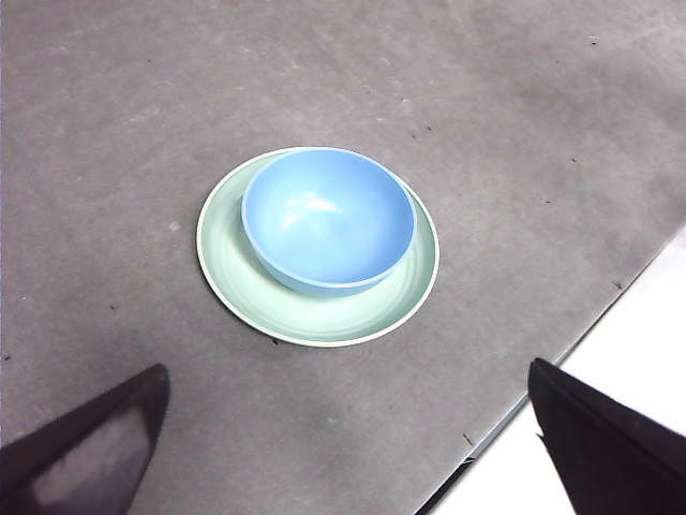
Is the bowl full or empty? The bowl is empty.
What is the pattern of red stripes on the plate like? The plate is plain pale green, without red stripes.
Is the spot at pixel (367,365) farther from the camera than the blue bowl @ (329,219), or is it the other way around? blue bowl @ (329,219)
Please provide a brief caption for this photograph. Tableware on a grey surface
